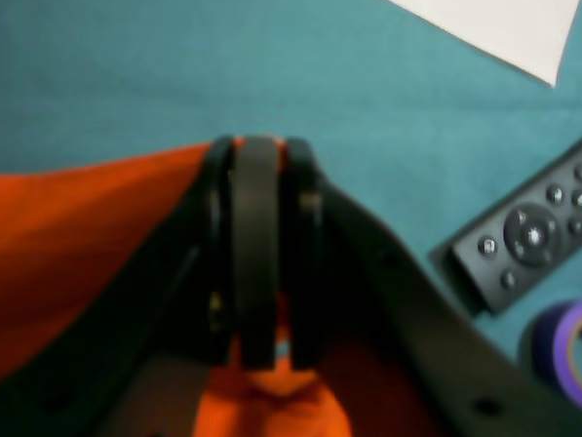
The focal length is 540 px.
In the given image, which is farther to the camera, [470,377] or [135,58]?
[135,58]

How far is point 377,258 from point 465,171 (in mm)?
202

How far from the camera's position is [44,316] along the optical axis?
0.182 meters

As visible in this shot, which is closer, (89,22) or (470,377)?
(470,377)

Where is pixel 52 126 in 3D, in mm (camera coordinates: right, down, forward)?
(-100, -39, 218)

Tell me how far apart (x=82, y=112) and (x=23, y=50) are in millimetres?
36

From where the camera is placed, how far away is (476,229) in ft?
0.828

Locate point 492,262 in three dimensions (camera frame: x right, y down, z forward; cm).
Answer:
(9.3, 2.0, 25.1)

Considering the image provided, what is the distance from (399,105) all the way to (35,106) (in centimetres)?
16.6

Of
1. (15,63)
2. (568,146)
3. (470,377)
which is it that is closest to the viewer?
(470,377)

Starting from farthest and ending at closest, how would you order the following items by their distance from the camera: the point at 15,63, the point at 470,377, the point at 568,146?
the point at 568,146, the point at 15,63, the point at 470,377

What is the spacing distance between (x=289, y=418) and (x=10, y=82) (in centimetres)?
17.5

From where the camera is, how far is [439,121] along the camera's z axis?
0.882 feet

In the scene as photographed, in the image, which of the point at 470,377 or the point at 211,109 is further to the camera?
the point at 211,109

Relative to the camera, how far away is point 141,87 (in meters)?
0.231

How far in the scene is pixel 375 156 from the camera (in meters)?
0.256

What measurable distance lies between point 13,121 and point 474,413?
215mm

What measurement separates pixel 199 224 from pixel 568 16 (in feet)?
0.951

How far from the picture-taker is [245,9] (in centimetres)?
24.9

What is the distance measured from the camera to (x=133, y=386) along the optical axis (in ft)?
0.206

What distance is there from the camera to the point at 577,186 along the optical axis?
0.270 metres

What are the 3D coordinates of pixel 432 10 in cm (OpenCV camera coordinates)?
(7.2, -10.7, 27.4)

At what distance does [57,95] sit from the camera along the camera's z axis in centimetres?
22.1
